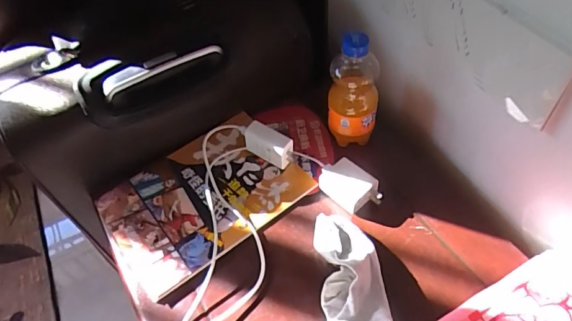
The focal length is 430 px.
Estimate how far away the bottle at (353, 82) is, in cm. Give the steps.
Opposite edges: (355, 31), (352, 143)
True size ≈ 14.0 cm
Apparent size = √((355 - 352)² + (143 - 31)²) = 112 px
Distance from the camera = focal length · true size / apparent size = 430 · 14.0 / 112 = 53.8 cm
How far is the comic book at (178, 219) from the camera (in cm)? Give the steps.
Opposite edges: (130, 292), (303, 169)
True size ≈ 27.0 cm
Apparent size = √((303 - 130)² + (292 - 169)²) = 212 px
Distance from the camera = focal length · true size / apparent size = 430 · 27.0 / 212 = 54.8 cm
